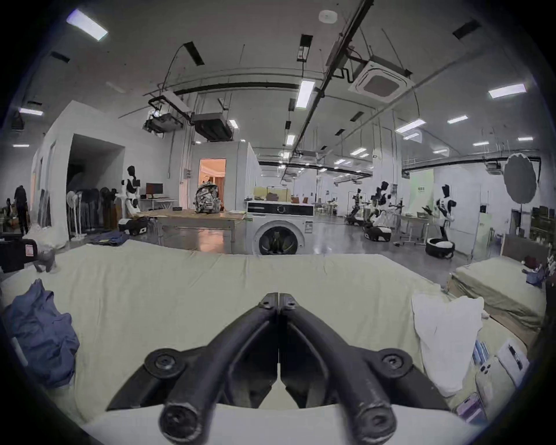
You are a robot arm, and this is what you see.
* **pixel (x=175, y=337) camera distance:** 0.27m.
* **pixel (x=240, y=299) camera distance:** 0.47m.
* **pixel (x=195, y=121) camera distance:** 4.23m.
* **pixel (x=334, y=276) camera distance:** 0.65m.
